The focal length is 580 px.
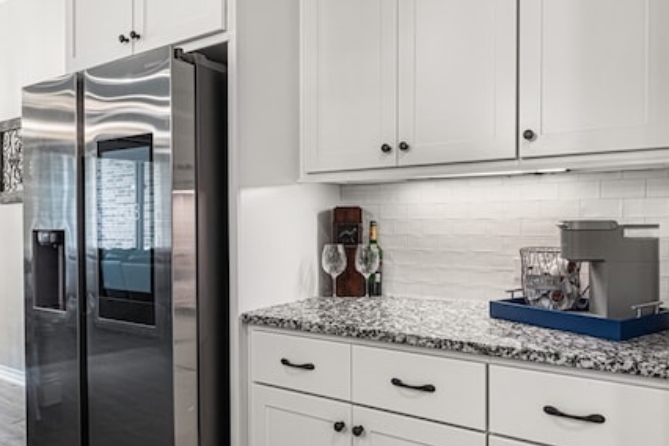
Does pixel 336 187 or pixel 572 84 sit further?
pixel 336 187

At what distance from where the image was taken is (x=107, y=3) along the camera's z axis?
242cm

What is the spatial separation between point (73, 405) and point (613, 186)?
211 cm

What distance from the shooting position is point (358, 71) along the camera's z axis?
7.00 ft

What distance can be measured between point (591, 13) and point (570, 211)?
669 mm

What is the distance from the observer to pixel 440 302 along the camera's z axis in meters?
2.26

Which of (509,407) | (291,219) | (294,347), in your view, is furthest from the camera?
(291,219)

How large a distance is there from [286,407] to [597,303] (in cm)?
103

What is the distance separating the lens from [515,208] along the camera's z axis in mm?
2142

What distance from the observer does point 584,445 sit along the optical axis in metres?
1.40

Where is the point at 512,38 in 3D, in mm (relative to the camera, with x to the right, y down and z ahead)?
(552, -571, 1815)

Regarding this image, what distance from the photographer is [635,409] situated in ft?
4.39

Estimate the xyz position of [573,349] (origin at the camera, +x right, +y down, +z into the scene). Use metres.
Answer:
(0.60, 0.32, 1.45)

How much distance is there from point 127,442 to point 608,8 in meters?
2.07

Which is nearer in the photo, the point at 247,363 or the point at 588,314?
the point at 588,314

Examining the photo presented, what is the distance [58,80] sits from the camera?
2260 millimetres

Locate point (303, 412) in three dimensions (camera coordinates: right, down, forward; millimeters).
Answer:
(-100, 619, 1897)

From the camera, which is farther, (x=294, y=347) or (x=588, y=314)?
(x=294, y=347)

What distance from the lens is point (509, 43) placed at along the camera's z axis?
1.82m

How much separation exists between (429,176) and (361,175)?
26 centimetres

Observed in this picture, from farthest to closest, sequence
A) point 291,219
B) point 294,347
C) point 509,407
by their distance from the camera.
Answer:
point 291,219 > point 294,347 > point 509,407

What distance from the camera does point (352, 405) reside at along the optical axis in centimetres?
179

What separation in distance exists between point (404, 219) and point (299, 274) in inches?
19.5
